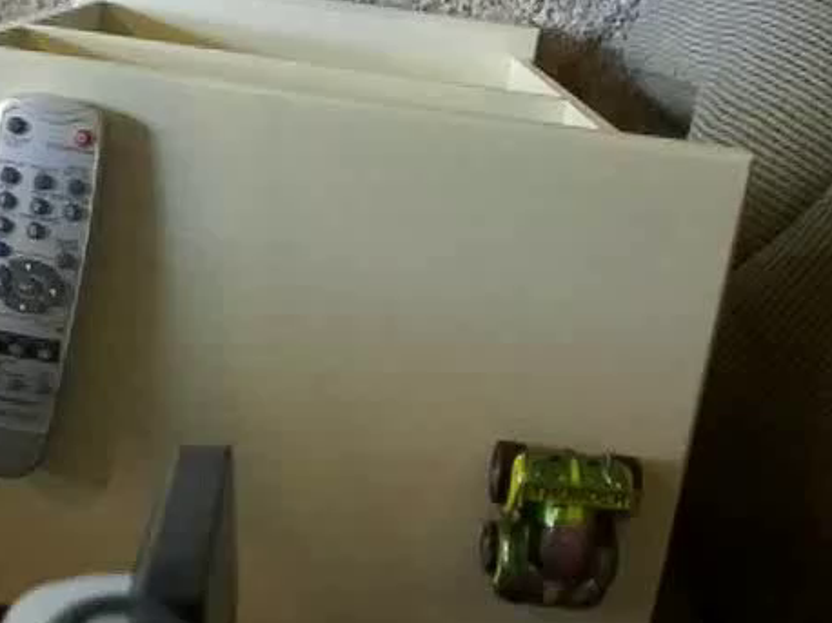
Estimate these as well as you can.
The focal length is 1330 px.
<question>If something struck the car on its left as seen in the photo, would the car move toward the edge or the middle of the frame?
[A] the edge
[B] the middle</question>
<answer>[A]</answer>
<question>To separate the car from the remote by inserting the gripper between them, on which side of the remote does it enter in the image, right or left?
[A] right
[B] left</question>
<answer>[A]</answer>
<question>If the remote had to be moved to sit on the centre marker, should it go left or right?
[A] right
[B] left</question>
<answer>[A]</answer>
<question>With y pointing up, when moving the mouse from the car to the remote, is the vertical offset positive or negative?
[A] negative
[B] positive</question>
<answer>[B]</answer>
